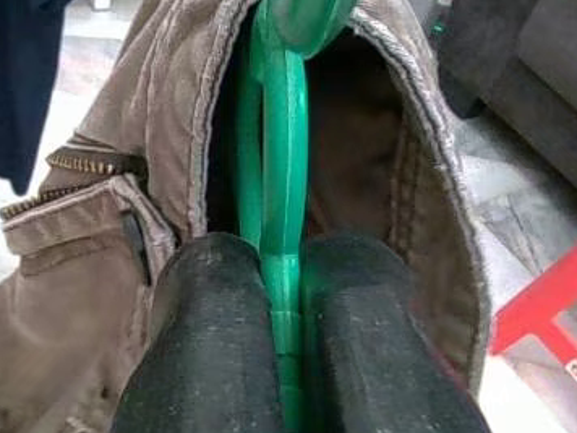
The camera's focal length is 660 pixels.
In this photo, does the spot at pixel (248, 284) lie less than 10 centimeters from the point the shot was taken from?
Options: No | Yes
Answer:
Yes
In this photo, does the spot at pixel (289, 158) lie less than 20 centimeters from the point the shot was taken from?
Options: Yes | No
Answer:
Yes
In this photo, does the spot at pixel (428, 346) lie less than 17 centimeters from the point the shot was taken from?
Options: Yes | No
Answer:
Yes
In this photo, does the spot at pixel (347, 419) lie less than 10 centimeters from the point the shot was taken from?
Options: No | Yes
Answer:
Yes
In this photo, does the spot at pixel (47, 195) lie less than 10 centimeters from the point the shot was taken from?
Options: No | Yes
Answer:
No
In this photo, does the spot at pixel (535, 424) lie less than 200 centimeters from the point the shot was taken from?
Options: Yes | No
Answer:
Yes
